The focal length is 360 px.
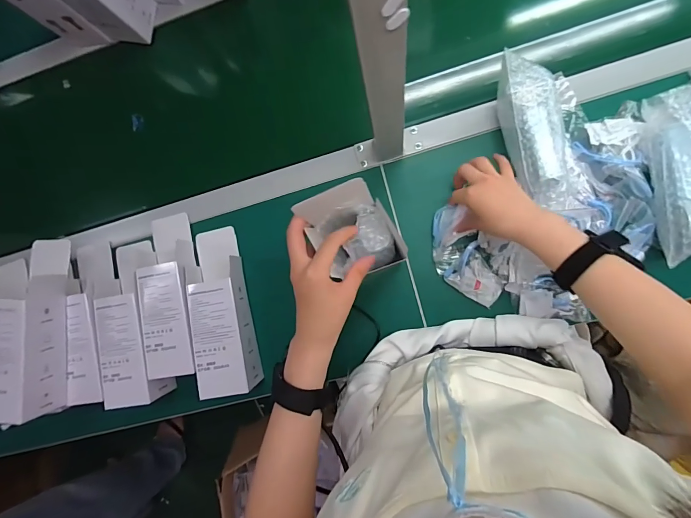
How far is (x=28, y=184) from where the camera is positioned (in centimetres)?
96.3

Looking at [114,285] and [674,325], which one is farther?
[114,285]

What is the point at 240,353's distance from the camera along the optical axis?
0.501m

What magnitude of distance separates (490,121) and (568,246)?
0.235 meters

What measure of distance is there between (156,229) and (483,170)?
0.515 metres

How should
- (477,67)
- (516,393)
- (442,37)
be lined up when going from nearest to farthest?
(516,393) < (477,67) < (442,37)

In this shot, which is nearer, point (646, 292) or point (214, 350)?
point (646, 292)

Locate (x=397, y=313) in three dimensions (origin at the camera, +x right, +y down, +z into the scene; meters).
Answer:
(0.078, 0.081, 0.537)

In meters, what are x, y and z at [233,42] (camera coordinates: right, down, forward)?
(-0.226, -0.436, 0.728)

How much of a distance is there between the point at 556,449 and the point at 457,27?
0.967 metres

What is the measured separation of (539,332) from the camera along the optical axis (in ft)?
1.455

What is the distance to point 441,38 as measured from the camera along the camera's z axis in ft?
2.967

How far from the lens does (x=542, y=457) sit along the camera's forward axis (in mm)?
208

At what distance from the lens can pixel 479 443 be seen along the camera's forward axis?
227mm

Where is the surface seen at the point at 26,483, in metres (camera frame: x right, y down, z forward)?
(-1.157, 0.814, 1.306)

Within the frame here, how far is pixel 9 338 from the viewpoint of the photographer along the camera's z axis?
18.76 inches

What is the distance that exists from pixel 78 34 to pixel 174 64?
20.7 cm

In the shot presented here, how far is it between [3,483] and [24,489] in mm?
103

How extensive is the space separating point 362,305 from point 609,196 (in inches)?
14.31

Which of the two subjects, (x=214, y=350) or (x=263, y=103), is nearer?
(x=214, y=350)

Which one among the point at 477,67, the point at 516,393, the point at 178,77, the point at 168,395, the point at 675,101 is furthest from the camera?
the point at 178,77

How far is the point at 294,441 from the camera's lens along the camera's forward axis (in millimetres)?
357

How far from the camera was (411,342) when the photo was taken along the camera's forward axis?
1.549ft
